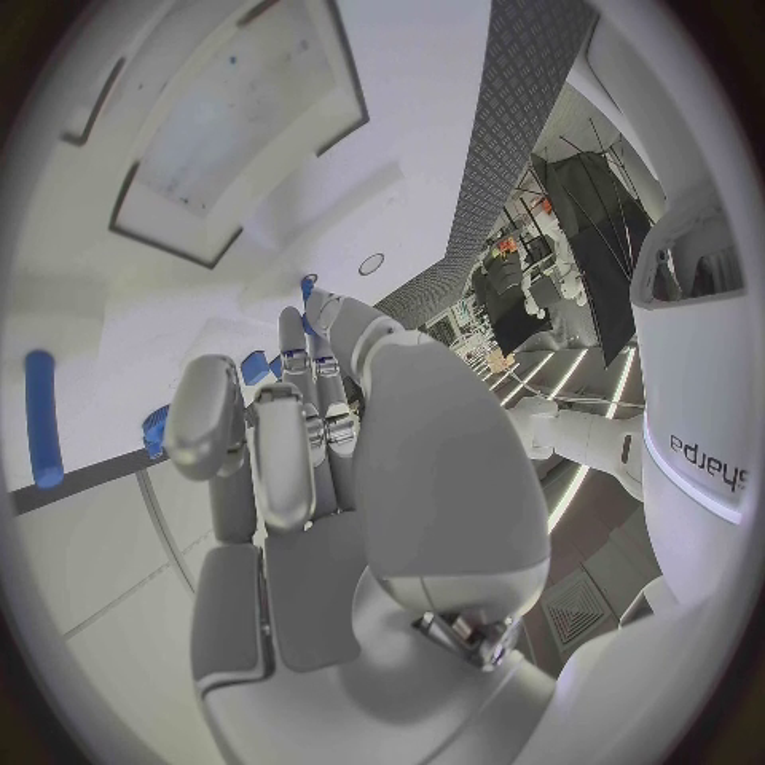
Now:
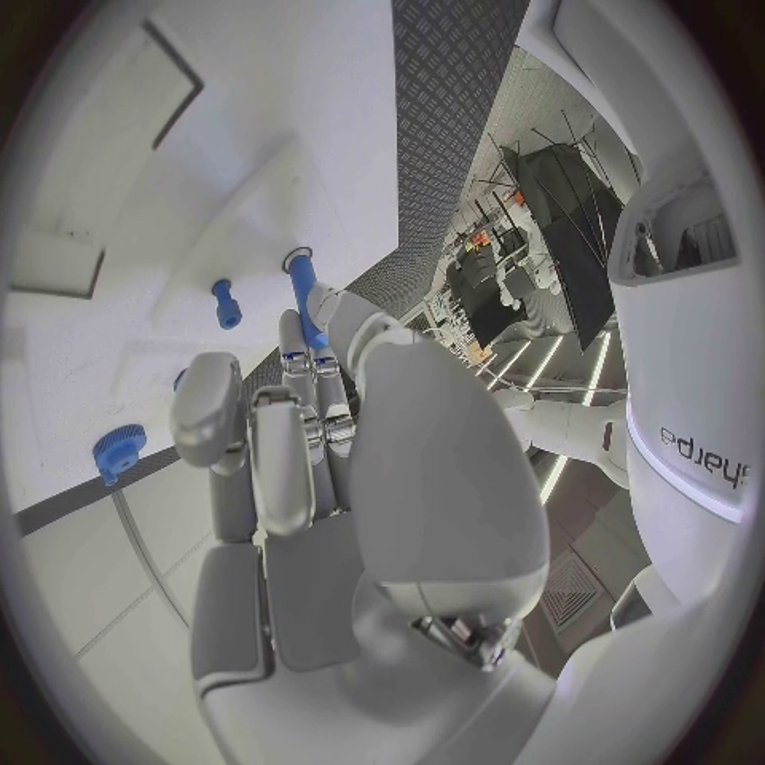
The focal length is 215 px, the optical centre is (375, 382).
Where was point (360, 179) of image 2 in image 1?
[431, 197]
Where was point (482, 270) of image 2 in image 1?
[507, 276]
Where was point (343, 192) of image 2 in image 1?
[415, 207]
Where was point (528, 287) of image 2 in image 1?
[553, 297]
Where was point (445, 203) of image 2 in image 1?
[491, 213]
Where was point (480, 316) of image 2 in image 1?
[504, 323]
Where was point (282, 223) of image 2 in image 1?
[367, 229]
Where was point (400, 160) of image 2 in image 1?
[461, 182]
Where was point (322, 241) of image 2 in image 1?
[394, 249]
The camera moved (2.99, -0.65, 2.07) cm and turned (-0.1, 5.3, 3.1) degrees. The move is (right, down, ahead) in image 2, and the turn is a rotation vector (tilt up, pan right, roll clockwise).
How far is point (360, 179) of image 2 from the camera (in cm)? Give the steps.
In image 1: (431, 197)
Lens distortion: too large to triangulate
Estimated depth ~ 10.7 cm
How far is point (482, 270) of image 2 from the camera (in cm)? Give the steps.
In image 1: (507, 276)
Lens distortion: too large to triangulate
Estimated depth ~ 144.4 cm
